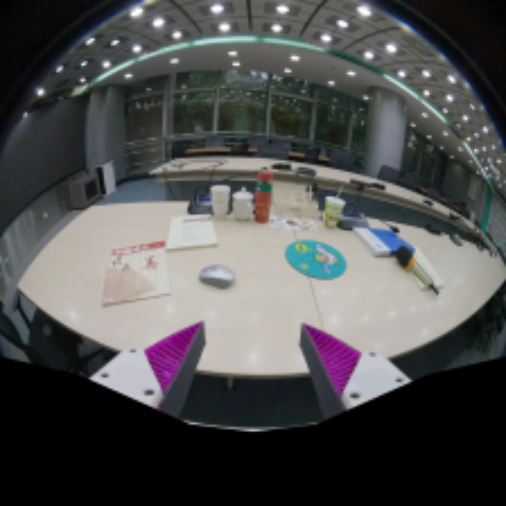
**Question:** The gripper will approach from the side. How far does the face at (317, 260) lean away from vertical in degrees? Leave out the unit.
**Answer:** 89

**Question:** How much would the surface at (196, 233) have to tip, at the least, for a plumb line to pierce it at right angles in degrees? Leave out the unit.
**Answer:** 1

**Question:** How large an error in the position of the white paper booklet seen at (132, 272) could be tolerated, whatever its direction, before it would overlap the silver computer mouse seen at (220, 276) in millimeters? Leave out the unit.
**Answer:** 90

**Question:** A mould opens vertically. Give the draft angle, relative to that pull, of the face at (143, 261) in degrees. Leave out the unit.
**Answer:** 89

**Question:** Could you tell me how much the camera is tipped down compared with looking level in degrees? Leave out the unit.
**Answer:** 35

